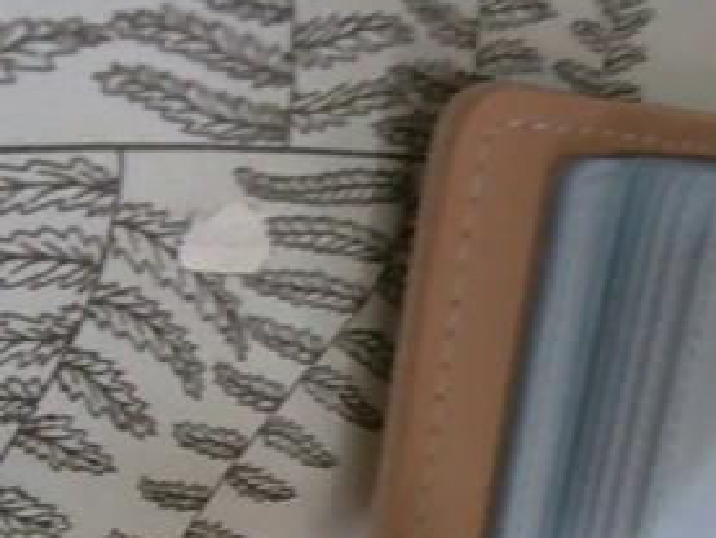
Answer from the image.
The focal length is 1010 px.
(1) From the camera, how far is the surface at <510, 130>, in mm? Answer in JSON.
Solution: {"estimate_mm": 84}
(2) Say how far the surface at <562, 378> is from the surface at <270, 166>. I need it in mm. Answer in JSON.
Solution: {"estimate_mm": 33}
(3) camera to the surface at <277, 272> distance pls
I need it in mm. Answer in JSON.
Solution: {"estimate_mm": 83}
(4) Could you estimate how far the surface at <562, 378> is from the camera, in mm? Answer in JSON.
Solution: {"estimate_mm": 91}
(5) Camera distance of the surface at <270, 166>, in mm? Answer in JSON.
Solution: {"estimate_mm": 81}
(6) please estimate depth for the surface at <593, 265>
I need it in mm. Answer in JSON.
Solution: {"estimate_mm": 89}
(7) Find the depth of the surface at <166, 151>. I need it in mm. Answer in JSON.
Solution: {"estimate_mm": 76}
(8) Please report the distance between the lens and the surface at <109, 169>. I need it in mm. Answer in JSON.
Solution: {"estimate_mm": 74}
